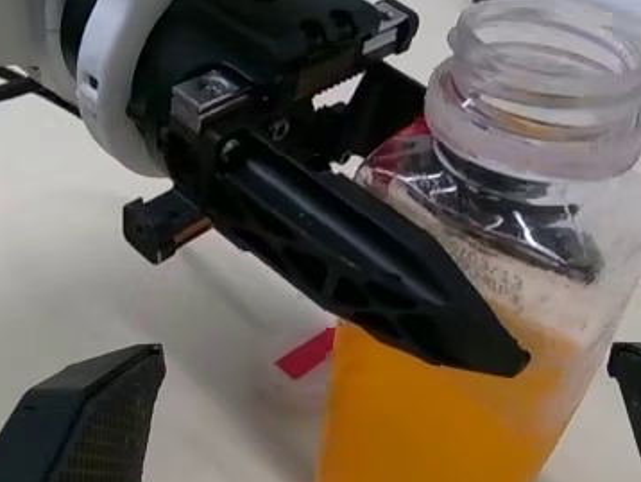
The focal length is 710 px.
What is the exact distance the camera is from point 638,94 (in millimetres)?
120

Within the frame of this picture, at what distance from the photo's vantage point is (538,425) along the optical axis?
139 millimetres

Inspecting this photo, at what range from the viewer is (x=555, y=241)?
0.412 feet

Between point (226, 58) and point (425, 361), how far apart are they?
0.073 meters

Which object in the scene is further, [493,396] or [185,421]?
[185,421]

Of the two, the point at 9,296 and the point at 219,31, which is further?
the point at 9,296

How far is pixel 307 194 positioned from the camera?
13.5cm

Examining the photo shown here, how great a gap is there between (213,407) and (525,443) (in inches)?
5.19

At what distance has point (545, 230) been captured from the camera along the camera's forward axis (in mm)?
126

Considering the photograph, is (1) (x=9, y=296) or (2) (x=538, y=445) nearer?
(2) (x=538, y=445)

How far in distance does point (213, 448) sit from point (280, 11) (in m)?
0.144

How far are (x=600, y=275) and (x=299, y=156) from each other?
0.254 ft

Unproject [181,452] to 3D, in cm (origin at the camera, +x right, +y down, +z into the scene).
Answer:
(-4.6, 7.0, 22.9)

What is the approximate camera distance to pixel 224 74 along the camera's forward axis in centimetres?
14.7

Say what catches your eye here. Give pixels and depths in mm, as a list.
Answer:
- orange drink (443, 452): 154 mm

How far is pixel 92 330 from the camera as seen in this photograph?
10.60 inches

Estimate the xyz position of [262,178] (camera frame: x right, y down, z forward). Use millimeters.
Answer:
(-11, -12, 139)

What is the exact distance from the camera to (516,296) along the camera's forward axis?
127 millimetres
